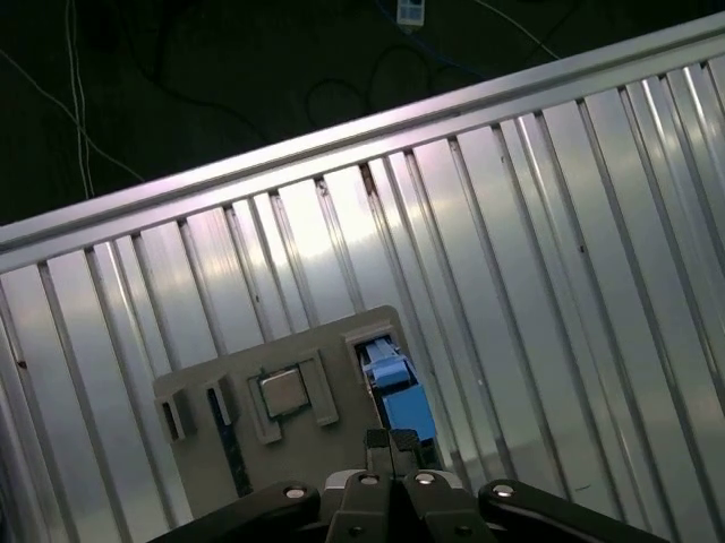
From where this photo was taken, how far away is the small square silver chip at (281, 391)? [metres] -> About 0.356 metres.
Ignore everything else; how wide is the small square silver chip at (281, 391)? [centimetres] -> That'd be about 3.3 centimetres.
